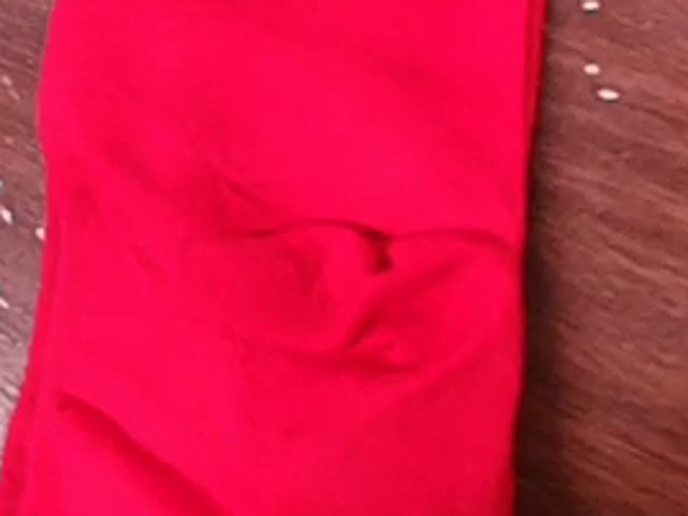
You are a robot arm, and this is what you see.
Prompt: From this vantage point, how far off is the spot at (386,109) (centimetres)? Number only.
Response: 12.6

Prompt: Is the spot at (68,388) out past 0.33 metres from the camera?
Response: no

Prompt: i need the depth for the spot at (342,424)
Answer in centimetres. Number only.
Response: 11.7

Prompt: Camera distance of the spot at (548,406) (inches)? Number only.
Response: 4.8

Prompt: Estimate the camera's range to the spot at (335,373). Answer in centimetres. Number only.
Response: 11.9

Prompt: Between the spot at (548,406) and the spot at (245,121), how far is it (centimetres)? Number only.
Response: 6.2

